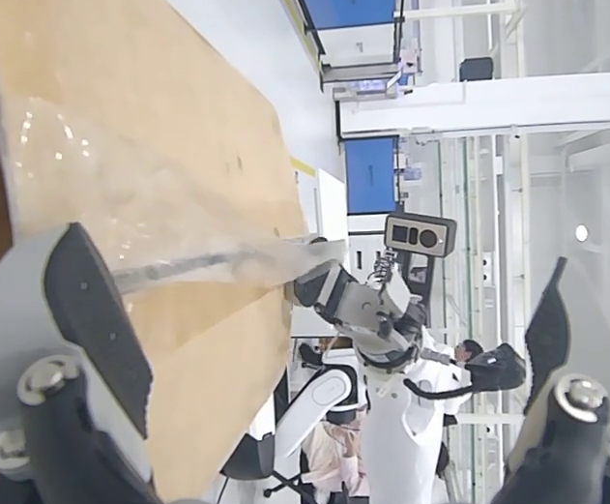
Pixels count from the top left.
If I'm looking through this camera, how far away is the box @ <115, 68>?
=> 0.16 m
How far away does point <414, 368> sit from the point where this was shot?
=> 0.45 m
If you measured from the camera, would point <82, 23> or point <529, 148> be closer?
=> point <82, 23>
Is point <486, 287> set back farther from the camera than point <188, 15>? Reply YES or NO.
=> YES
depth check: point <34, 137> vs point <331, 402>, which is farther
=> point <331, 402>
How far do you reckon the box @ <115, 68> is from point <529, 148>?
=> 6.69 m
